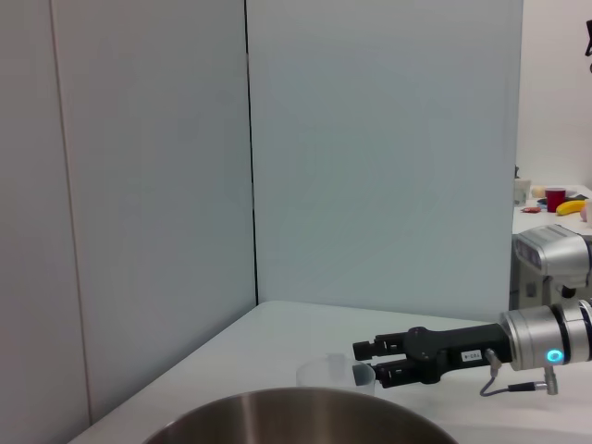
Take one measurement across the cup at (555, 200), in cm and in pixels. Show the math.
True size ≈ 8.3 cm
Opposite edges: (555, 188), (555, 212)
Size in the image = 212 - 188 = 24 px
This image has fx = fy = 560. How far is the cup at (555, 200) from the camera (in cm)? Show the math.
Depth = focal length × true size / size in the image = 560 × 8.3 / 24 = 193.7 cm
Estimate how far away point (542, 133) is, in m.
2.392
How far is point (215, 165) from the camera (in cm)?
80.3
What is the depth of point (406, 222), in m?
0.854
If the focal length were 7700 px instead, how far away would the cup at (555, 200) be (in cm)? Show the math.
Depth = focal length × true size / size in the image = 7700 × 8.3 / 24 = 2662.9 cm
